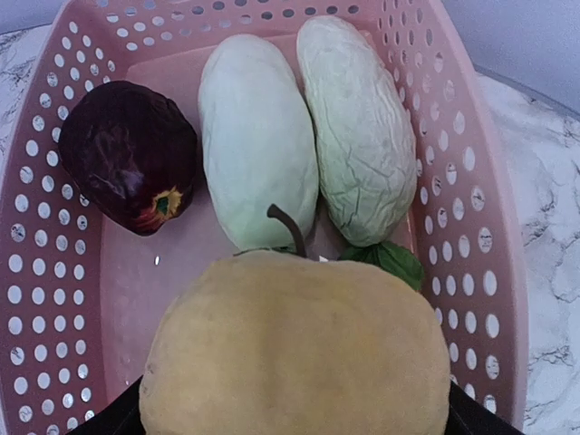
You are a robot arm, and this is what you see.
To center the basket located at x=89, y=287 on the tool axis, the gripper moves 4.6 inches to the left and 0.9 inches down.
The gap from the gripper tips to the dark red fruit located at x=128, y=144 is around 4.4 inches.
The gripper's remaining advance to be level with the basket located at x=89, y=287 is 2.6 inches.
